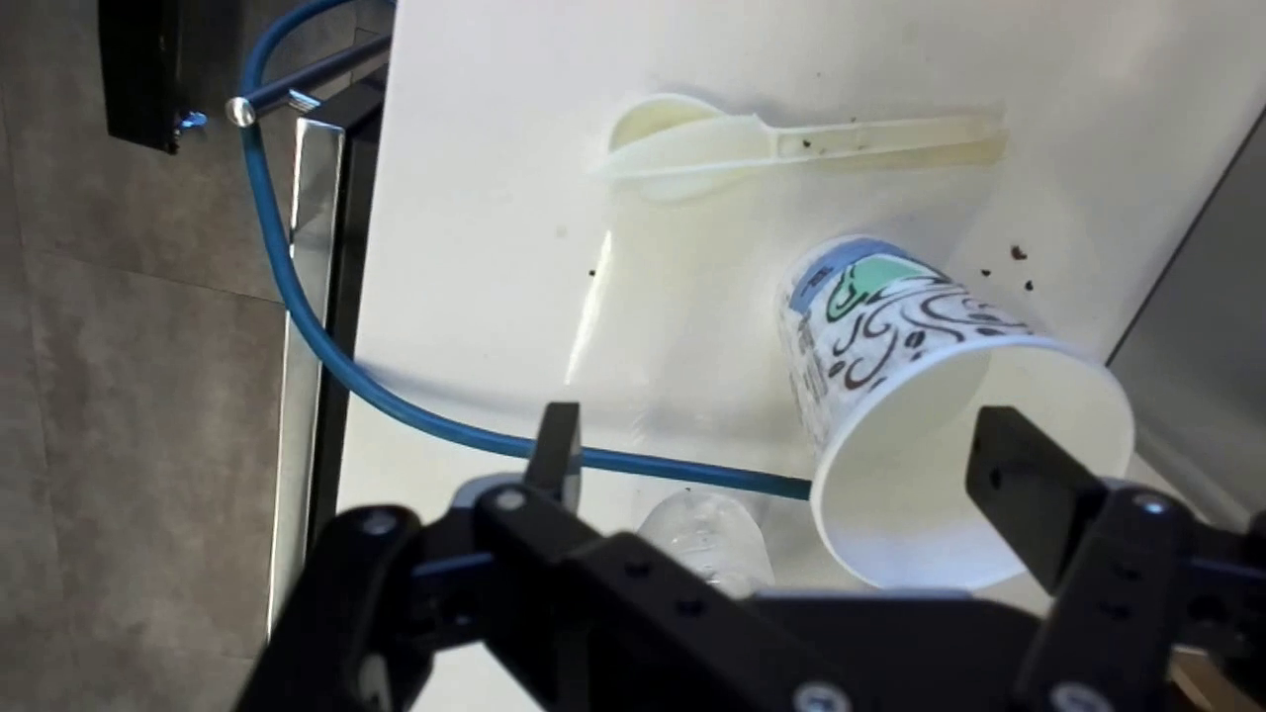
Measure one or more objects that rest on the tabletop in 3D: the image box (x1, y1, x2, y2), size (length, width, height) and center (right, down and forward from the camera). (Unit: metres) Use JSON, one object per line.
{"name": "white plastic spoon", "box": [595, 94, 1006, 202], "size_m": [0.147, 0.036, 0.016], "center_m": [0.063, -0.073, 0.262]}

